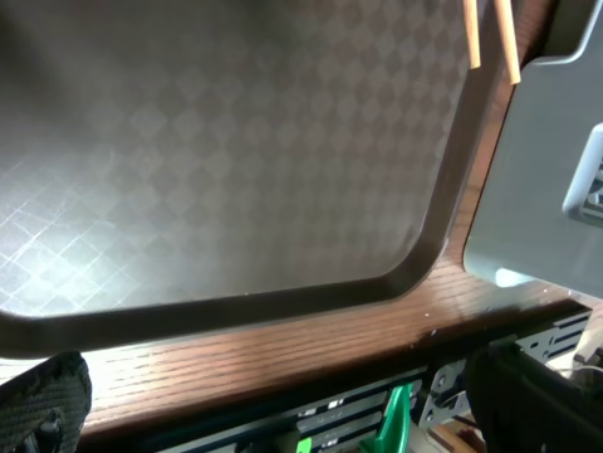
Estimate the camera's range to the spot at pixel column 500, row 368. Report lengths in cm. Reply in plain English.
From where the picture was taken, the spot at pixel column 500, row 368 is about 8.6 cm away.
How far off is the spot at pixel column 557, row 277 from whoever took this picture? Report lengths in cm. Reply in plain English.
The camera is separated from the spot at pixel column 557, row 277 by 29.1 cm.
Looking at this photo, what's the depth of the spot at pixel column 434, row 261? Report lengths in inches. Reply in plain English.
The camera is separated from the spot at pixel column 434, row 261 by 11.8 in.
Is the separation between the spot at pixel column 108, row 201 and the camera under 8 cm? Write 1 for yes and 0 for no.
0
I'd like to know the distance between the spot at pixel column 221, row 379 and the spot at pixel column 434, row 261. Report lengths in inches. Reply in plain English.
The spot at pixel column 221, row 379 and the spot at pixel column 434, row 261 sit about 6.6 in from each other.
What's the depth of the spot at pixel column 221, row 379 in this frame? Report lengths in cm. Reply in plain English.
The range from the camera to the spot at pixel column 221, row 379 is 25.1 cm.
